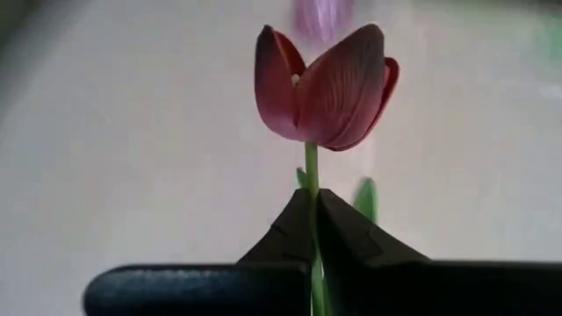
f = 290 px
[request] How far is the tulip located at [324, 86] from where the picture was taken, in cm? Return JSON.
[reply] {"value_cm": 9.8}
[request] closest to cam between the spot at pixel [310, 143] and the spot at pixel [497, 180]? Return JSON.
[reply] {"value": "spot at pixel [310, 143]"}
[request] How far do you reckon the tulip located at [324, 86] is from the spot at pixel [497, 180], in cm? Return JSON.
[reply] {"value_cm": 26.9}
[request] I'd like to know which is nearer the camera: the spot at pixel [87, 130] or the spot at pixel [278, 103]. Return JSON.
[reply] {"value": "spot at pixel [278, 103]"}
[request] Distance from camera: which is greater, the spot at pixel [466, 168] or the spot at pixel [317, 30]? Return JSON.
[reply] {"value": "spot at pixel [317, 30]"}
[request] How far back from the lens is the spot at pixel [529, 211], in cm? Return JSON.
[reply] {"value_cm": 26.3}
